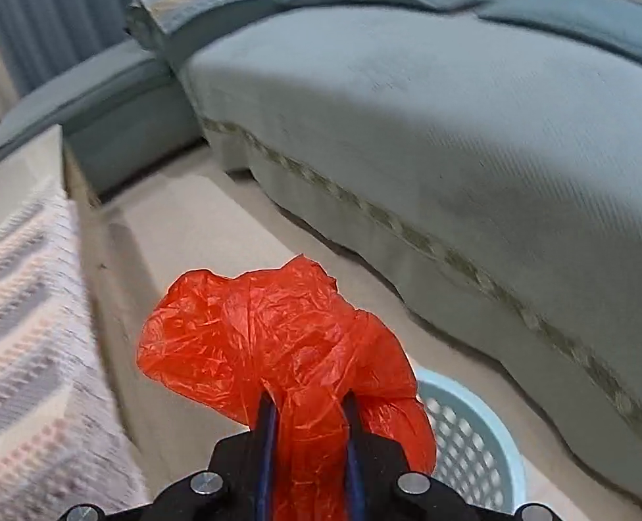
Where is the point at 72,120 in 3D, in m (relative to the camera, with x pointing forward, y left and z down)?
(1.074, 0.784, -0.476)

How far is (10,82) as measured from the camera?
1.580 meters

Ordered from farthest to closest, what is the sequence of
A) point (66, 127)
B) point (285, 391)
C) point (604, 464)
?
point (66, 127), point (604, 464), point (285, 391)

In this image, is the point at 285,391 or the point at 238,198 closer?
the point at 285,391

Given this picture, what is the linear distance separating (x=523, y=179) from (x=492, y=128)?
68mm

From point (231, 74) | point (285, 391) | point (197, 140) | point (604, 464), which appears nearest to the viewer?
point (285, 391)

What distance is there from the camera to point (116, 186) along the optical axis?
1329 mm

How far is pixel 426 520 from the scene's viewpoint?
0.060 m

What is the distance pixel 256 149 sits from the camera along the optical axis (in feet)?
3.077

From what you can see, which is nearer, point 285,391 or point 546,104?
point 285,391

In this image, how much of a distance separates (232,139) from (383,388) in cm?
103.4

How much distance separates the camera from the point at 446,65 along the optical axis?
508 millimetres

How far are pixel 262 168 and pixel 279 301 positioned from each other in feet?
2.880

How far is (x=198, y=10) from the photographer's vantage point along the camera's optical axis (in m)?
0.972

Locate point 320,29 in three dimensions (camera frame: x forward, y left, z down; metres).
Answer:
(0.777, -0.001, -0.502)

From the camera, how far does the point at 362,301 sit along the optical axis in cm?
78.2

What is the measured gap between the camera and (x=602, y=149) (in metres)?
0.330

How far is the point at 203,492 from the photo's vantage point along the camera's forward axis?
0.217 feet

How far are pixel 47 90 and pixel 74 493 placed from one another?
6.150 feet

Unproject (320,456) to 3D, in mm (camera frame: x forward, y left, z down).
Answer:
(90, 0, 47)

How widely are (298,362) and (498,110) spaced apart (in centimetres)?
42.2

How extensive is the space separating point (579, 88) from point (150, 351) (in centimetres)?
53.9

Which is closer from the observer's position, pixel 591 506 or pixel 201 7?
pixel 591 506
